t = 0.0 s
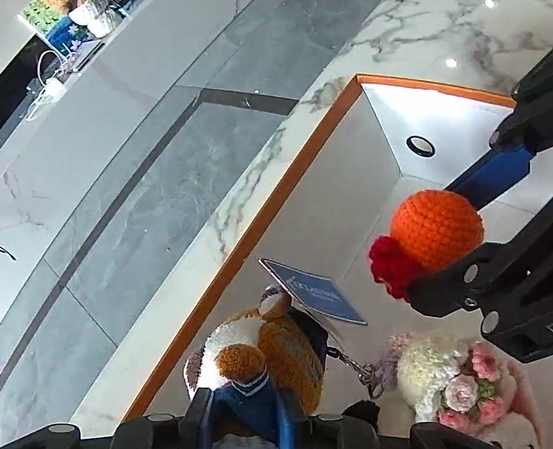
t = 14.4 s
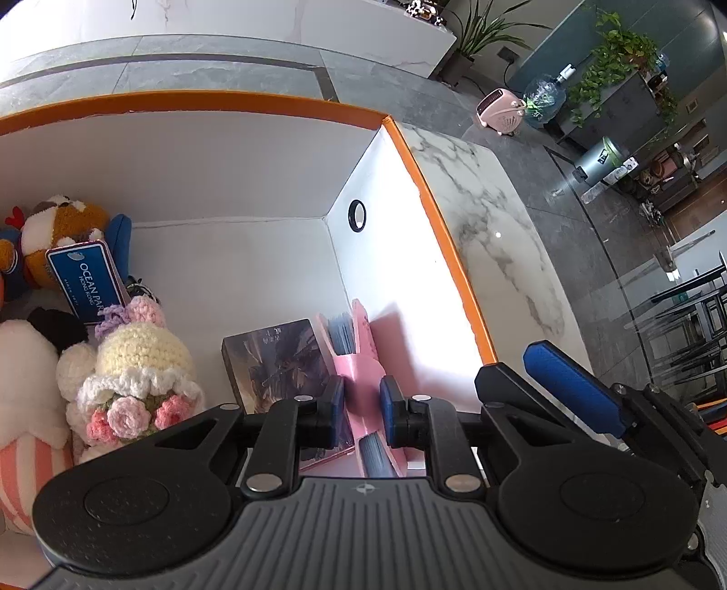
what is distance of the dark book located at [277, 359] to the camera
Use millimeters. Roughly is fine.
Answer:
Maybe 188 millimeters.
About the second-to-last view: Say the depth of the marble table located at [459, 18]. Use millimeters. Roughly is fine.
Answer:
Maybe 462 millimeters.
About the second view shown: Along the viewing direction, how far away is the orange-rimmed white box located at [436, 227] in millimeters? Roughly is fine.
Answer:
Somewhere near 172 millimeters.
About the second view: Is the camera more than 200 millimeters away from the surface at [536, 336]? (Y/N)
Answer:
Y
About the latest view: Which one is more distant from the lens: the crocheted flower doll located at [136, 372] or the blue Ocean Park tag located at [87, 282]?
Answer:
It's the blue Ocean Park tag.
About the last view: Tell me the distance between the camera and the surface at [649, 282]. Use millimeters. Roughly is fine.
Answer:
2025 millimeters.
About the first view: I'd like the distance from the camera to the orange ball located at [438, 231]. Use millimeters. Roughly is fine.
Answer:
148 millimeters or so.
